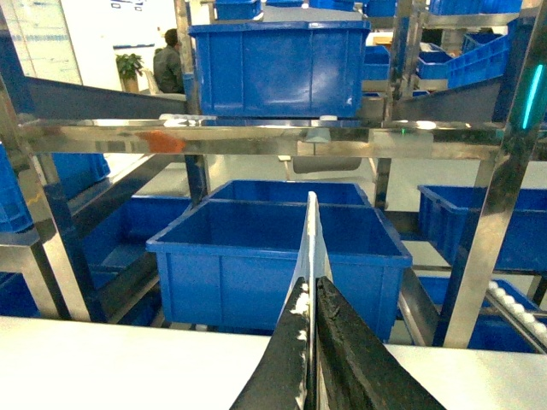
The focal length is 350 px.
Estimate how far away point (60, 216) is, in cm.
52.9
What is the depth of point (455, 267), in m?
0.508
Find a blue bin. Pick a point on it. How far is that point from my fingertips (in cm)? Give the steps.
Where the fingertips would meet: pixel (312, 290), depth ≈ 10.0 cm
Blue bin: pixel (295, 68), depth ≈ 66.1 cm
Forward = object depth - fingertip depth = 66.1 - 10.0 = 56.1 cm
Right of the fingertips ≈ 1.6 cm
Down from the fingertips ≈ -29.8 cm
Straight-line distance = √(forward² + right² + down²) = √(56.1² + 1.6² + (-29.8)²) = 63.5 cm
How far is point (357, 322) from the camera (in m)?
0.077
